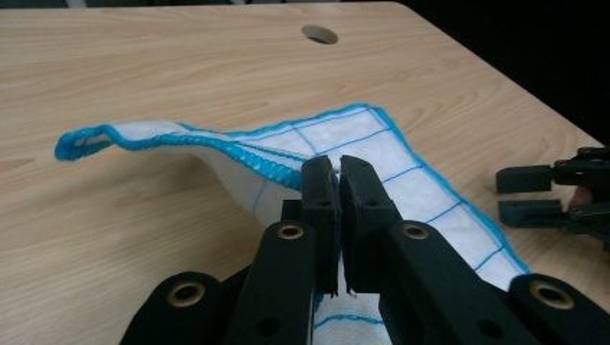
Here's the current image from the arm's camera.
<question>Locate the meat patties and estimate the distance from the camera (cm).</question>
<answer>No meat patties in view, so I can't say.</answer>
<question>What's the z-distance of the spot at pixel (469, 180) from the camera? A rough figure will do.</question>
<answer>The range from the camera to the spot at pixel (469, 180) is 29 cm.</answer>
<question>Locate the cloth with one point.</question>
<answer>(373, 154)</answer>
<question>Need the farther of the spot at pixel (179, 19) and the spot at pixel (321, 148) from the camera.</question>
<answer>Comparing the spot at pixel (321, 148) and the spot at pixel (179, 19), the more distant object is the spot at pixel (179, 19).</answer>
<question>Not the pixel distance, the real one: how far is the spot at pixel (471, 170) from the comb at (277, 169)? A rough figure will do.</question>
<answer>There isn't a comb in this view.</answer>
